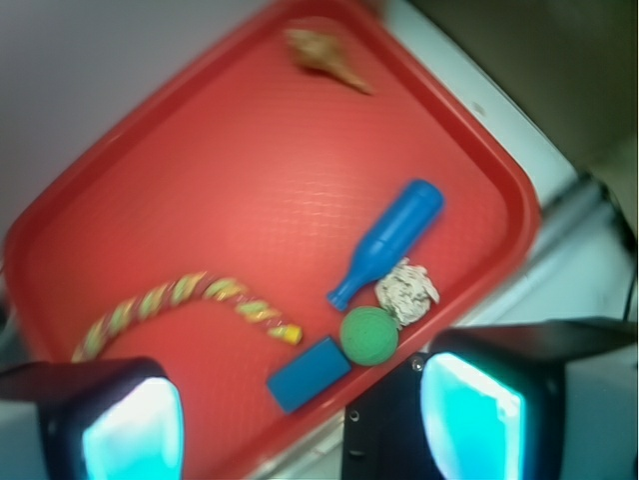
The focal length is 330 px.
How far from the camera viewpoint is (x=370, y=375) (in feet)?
0.78

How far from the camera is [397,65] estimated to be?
0.885ft

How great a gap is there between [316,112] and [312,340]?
190 mm

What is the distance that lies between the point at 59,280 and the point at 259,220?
7.74 inches

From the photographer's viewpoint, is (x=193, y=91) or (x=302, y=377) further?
(x=193, y=91)

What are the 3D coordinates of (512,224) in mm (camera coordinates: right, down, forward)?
(162, -16, 248)

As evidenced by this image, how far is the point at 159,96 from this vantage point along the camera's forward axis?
0.943ft

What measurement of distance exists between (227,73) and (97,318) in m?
0.25

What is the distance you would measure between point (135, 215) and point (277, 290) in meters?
0.14

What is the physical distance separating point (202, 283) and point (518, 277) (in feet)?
0.80

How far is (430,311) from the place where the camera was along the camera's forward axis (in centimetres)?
24.3

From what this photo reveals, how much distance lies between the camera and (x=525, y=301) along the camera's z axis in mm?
253

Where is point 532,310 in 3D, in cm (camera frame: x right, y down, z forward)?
(18.3, 5.2, 25.3)

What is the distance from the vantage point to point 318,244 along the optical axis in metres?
0.27

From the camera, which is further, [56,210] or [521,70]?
[56,210]

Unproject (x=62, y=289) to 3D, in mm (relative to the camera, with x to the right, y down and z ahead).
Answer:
(-222, 41, 290)

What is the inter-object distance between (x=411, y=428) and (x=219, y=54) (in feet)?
1.12

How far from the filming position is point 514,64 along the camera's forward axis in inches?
9.65

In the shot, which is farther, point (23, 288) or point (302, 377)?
point (23, 288)

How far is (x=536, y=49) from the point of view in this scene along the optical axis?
22.0 centimetres

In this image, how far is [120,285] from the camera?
0.929 feet
